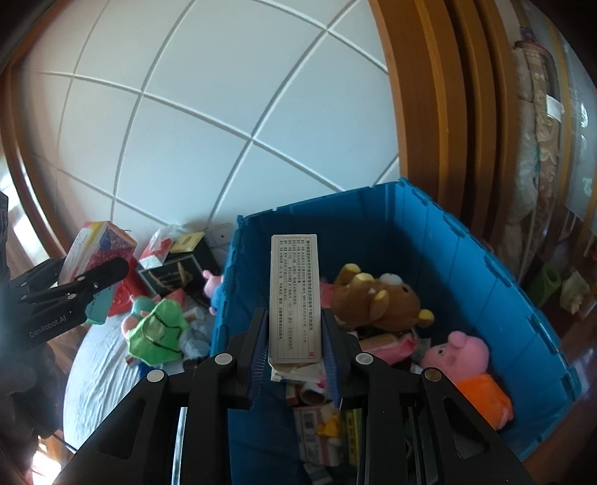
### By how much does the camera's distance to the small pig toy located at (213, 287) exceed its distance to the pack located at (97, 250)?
0.568 m.

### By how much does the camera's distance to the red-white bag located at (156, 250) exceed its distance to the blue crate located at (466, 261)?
0.368 m.

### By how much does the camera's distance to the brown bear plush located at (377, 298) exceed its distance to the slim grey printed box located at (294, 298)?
0.226 m.

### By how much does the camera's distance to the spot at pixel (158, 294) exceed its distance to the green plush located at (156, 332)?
0.229 m.

